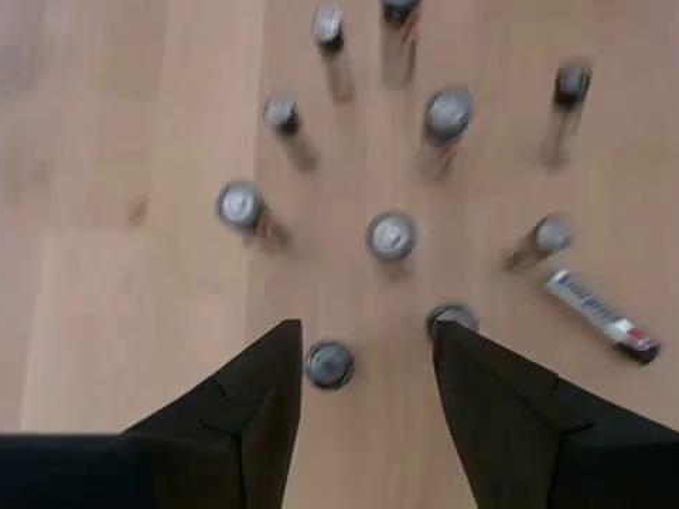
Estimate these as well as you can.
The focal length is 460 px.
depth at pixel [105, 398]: 18.5 cm
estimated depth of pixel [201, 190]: 19.6 cm
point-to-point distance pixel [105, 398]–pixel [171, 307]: 4.5 cm
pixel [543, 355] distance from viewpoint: 16.9 cm
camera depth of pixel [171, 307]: 18.8 cm
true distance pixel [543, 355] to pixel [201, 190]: 15.2 cm
